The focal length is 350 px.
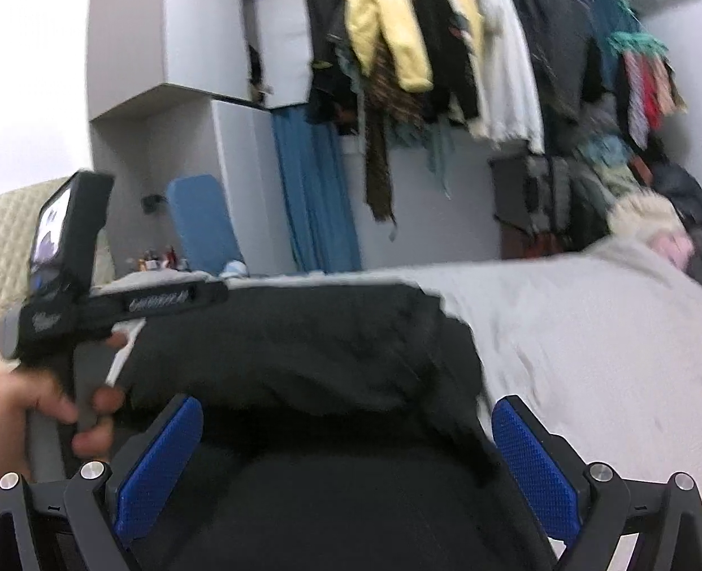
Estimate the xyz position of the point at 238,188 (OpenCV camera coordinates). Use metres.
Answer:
(-0.549, -0.477, 1.595)

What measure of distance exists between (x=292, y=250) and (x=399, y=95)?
55.54 inches

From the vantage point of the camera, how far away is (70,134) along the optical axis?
1.040 metres

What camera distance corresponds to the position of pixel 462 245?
2.366m

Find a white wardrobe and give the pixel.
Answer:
(166, 15)

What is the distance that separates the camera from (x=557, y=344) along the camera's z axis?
473 millimetres

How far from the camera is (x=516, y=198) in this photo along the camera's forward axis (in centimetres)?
178.2

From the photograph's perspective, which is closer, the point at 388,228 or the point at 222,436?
the point at 222,436

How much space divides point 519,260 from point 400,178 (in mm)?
936

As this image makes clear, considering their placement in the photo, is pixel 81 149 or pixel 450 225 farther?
pixel 450 225

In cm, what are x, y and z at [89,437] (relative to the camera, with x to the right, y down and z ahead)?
(-15.7, 9.0, 14.9)

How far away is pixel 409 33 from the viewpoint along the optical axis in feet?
3.252

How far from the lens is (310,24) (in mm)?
1223

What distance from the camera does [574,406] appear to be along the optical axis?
0.343 meters

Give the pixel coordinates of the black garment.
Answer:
[302, 349]

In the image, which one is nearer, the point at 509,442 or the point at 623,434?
the point at 509,442

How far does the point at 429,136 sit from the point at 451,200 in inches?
27.66

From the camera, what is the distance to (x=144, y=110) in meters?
1.229

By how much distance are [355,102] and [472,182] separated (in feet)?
3.258
